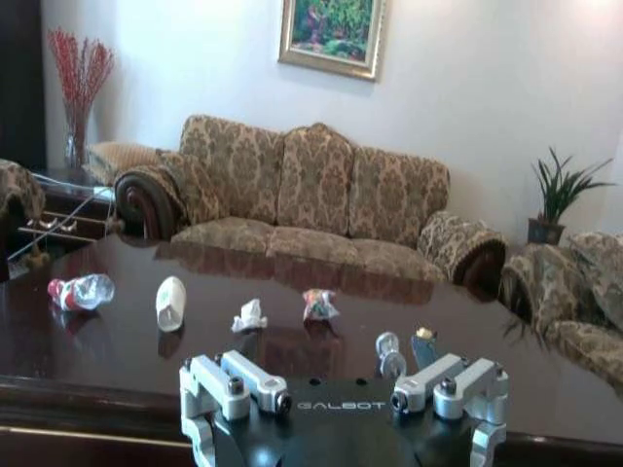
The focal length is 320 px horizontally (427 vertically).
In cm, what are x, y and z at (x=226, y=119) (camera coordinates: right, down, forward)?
(-73.2, -73.1, 261.9)

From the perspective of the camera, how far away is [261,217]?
7.748 feet

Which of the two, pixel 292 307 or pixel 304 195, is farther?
pixel 304 195

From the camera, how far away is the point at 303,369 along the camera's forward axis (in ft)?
2.41

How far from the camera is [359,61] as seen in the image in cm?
260.2

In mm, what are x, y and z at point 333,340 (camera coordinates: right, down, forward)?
(52, 216, 882)

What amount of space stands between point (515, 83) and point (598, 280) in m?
1.66

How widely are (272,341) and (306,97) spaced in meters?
2.10

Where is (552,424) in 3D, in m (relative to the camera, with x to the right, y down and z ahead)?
(0.544, 0.324, 0.717)

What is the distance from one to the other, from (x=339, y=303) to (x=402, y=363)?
38.8 cm

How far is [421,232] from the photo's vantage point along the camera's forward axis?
7.975ft

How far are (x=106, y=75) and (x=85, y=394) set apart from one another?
255.2cm

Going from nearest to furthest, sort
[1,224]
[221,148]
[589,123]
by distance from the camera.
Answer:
[1,224], [221,148], [589,123]

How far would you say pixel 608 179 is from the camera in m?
2.82

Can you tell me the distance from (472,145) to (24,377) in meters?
2.99

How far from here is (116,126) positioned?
2.58 meters

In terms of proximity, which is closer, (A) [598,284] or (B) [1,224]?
(B) [1,224]

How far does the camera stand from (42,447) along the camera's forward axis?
614 millimetres

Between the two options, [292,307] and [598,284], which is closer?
[292,307]

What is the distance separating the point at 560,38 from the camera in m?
2.65

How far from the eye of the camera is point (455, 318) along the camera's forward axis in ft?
3.82

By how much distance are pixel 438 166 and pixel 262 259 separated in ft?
5.47

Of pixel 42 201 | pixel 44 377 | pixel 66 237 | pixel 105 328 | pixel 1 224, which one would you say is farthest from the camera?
pixel 66 237
